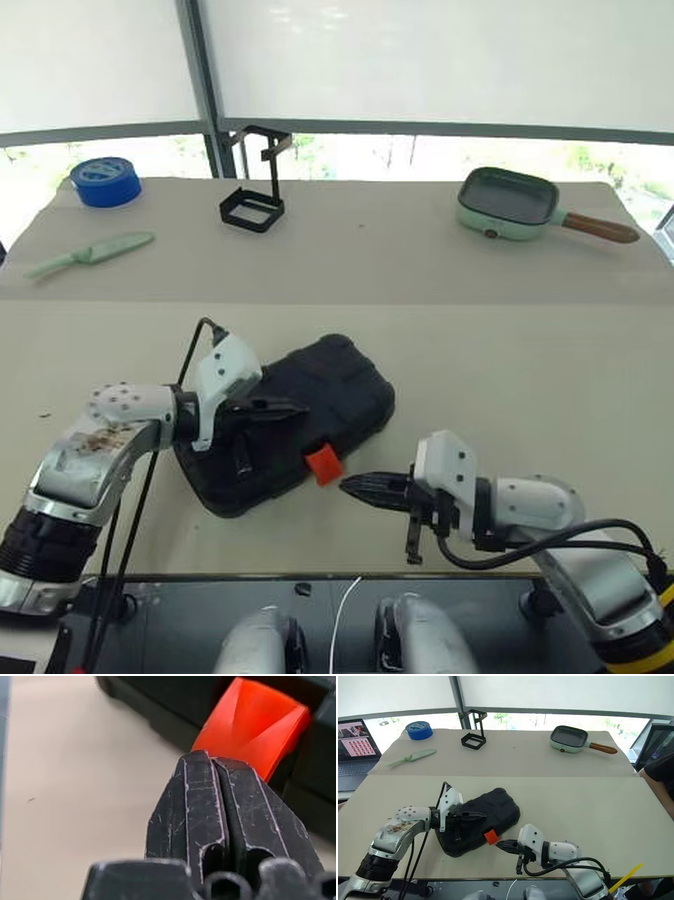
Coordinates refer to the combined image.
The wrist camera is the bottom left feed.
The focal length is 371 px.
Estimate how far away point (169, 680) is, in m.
0.152
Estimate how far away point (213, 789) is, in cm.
7.3
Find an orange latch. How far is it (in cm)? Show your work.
Pixel: (255, 723)
Opposite edges: (214, 708), (292, 752)
Size in pixels = √((292 − 214)² + (752 − 708)²) = 90 px
Actual size ≈ 2.8 cm
Distance from the camera = focal length × actual size ÷ size in pixels = 371 × 2.8 ÷ 90 = 11.5 cm
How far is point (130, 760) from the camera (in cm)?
18.5
